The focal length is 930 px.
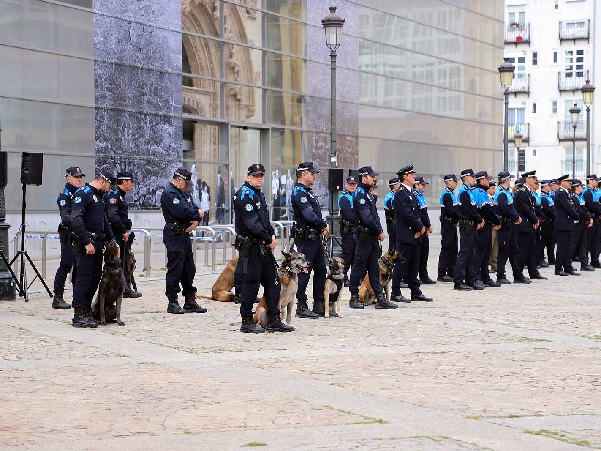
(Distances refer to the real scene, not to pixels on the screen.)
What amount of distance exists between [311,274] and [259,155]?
10.5 m

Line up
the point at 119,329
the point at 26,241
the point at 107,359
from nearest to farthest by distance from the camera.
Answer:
the point at 107,359
the point at 119,329
the point at 26,241

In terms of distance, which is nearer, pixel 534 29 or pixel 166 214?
pixel 166 214

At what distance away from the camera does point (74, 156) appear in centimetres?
2253

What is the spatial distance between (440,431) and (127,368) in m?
3.38

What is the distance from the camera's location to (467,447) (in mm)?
5659

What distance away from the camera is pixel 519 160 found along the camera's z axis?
65.1 m

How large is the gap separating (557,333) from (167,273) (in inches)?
198

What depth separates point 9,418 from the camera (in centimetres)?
645

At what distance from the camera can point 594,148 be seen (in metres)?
58.4

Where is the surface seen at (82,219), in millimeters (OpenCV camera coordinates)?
(-2611, -71, 11183)

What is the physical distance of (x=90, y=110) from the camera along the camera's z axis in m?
22.9

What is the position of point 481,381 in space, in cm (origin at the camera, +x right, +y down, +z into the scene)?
(151, 130, 774)

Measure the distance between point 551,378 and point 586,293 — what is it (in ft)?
25.6

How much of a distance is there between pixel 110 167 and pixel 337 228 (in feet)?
19.4

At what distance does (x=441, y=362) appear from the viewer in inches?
342

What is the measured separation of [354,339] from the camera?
1014 centimetres

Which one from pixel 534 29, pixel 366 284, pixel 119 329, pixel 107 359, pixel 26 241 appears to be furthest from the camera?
pixel 534 29

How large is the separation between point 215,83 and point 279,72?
10.2 ft

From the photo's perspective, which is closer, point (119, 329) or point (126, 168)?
point (119, 329)

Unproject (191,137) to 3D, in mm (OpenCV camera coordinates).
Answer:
(-3035, -2469, 26057)

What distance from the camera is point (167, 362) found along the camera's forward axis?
341 inches

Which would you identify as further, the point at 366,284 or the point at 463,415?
the point at 366,284
